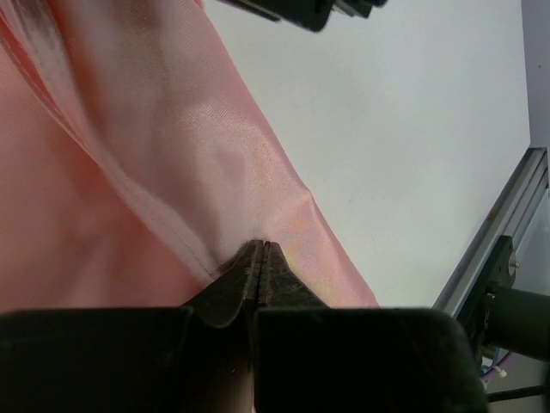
distance from camera to the surface at (96, 144) - 0.103 m
distance from camera to the surface at (125, 103) - 0.107 m
the surface at (398, 98) distance from the surface at (259, 182) - 0.141 m
distant one of the surface at (259, 182), the surface at (467, 328) - the surface at (467, 328)
the surface at (431, 72) depth value - 0.258 m
camera depth of the surface at (398, 47) - 0.224 m
the surface at (398, 47) to the surface at (431, 72) straight line - 0.052 m
the surface at (467, 328) to the surface at (125, 103) dist - 0.354 m
